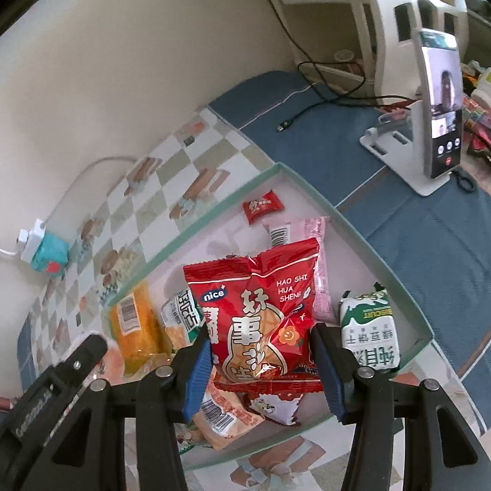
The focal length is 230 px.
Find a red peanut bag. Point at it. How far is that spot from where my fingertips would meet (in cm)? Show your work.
Where the fingertips would meet: pixel (263, 330), depth ~ 12.9 cm
Red peanut bag: pixel (258, 314), depth ~ 10.4 cm
Ahead = object depth - fingertip depth = 10.4 - 12.9 = -2.5 cm
Right of the fingertips ~ -0.3 cm
Down from the fingertips ~ -1.5 cm
Straight-line distance = sqrt(ahead**2 + right**2 + down**2) = sqrt((-2.5)**2 + (-0.3)**2 + (-1.5)**2) = 2.9 cm
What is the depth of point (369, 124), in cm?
25.1
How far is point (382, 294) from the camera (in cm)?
16.2
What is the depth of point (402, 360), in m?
0.15
